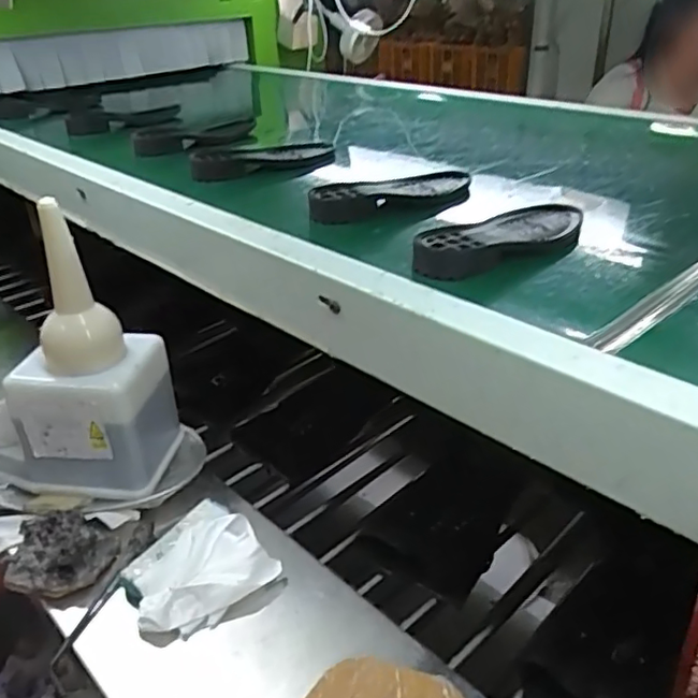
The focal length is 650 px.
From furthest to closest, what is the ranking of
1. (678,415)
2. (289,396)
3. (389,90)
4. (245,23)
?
1. (245,23)
2. (389,90)
3. (289,396)
4. (678,415)

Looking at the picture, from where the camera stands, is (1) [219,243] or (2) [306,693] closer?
(2) [306,693]

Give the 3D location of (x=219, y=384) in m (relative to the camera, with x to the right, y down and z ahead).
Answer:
(-0.205, 0.057, 1.021)

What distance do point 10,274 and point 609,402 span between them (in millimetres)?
1501

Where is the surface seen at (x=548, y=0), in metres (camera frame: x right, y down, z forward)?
(0.694, -1.215, 2.250)

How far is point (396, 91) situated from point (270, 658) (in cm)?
121.0

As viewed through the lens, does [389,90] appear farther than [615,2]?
No

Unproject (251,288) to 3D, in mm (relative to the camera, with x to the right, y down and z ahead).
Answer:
(-98, -61, 654)

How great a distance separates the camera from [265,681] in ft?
1.974

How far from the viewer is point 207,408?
1001 millimetres

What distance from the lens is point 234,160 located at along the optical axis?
85.1 cm

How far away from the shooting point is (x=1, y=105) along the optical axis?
1.455 metres

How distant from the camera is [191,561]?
2.250 ft

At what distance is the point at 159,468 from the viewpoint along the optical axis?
837 mm

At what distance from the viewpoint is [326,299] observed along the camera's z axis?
1.882ft

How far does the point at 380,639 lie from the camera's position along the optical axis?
2.064ft

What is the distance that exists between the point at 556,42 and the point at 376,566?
2.294 m

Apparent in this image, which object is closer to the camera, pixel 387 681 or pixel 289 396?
pixel 387 681

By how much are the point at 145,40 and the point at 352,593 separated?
1568 millimetres

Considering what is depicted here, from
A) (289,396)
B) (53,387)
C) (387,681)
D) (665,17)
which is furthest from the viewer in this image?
(665,17)

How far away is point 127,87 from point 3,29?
34.1cm

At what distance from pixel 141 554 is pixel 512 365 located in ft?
1.545

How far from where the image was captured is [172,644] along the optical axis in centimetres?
63.8
